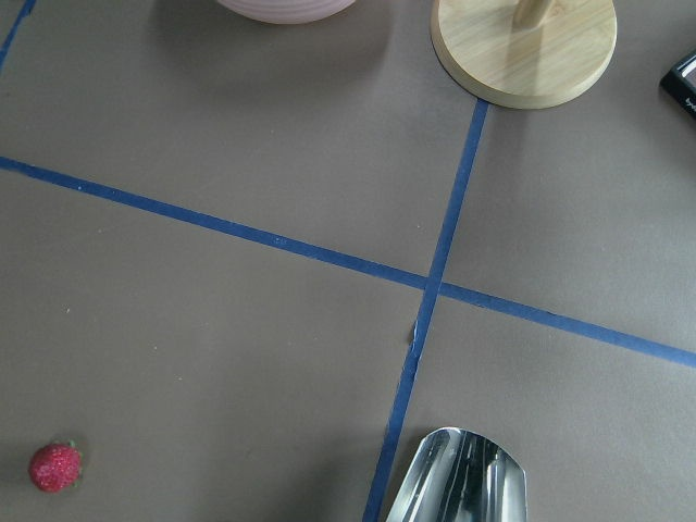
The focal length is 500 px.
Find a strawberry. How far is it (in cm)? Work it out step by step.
Position in the image: (57, 462)
Edges: (45, 446), (65, 487)
Apparent span = sqrt((65 - 45)^2 + (487 - 446)^2) = 46 px
Real span ≈ 3.1 cm
Depth = focal length * real span / apparent span = 500 * 3.1 / 46 = 33.7 cm
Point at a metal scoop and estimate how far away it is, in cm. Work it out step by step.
Position in the image: (462, 479)
Edges: (407, 474), (524, 474)
Apparent span = 524 - 407 = 117 px
Real span ≈ 8.0 cm
Depth = focal length * real span / apparent span = 500 * 8.0 / 117 = 34.2 cm
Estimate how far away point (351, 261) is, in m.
0.382
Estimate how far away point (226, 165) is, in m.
0.400
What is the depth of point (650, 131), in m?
0.400
